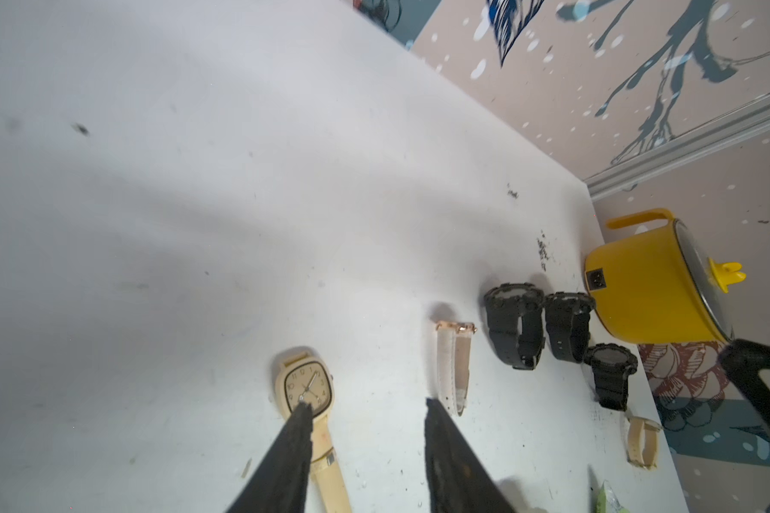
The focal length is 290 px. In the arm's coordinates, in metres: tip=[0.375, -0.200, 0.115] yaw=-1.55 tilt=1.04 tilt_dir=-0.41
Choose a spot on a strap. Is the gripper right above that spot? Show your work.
Strap: pixel (331, 480)
Where the gripper would land: (270, 405)
Error right in the picture ≈ 0.037 m
Error up in the picture ≈ -0.036 m
Picture right, in the arm's axes = (cos(yaw), sin(yaw)) = (cos(-1.55), sin(-1.55)) = (0.021, -1.000)
Picture up, in the arm's axes = (-sin(yaw), cos(yaw)) = (1.000, 0.021)
Move = error right × picture right + error up × picture up = 0.037 × (0.021, -1.000) + (-0.036) × (1.000, 0.021) = (-0.035, -0.038) m
Target = tip + move = (0.375, -0.200) + (-0.035, -0.038) = (0.340, -0.238) m
Distance to move = √((-0.035)² + (-0.038)²) = 0.052 m
Lined up (within 0.02 m)? 0.052 ≥ 0.02, so no
